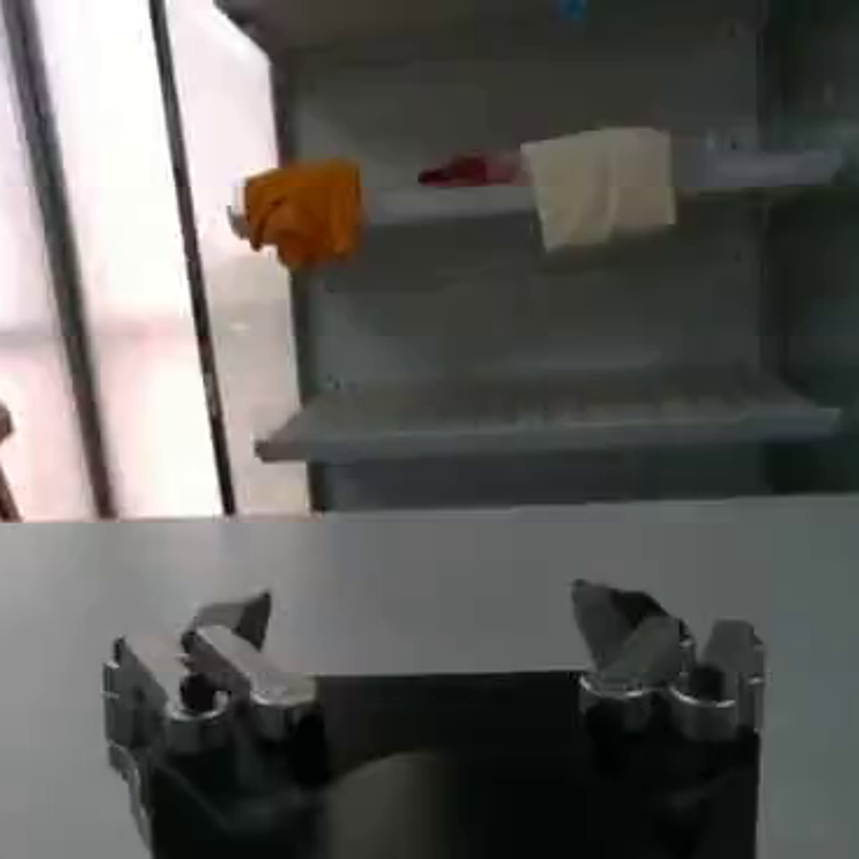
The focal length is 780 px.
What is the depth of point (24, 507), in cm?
212.9
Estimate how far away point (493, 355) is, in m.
1.53
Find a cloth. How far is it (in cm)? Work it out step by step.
Pixel: (598, 171)
Edge pixels: (536, 199), (671, 173)
Apparent span = √((671 − 536)² + (199 − 173)²) = 137 px
True span ≈ 18.8 cm
Depth = focal length × true span ÷ apparent span = 780 × 18.8 ÷ 137 = 107.0 cm
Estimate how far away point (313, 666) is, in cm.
44.2
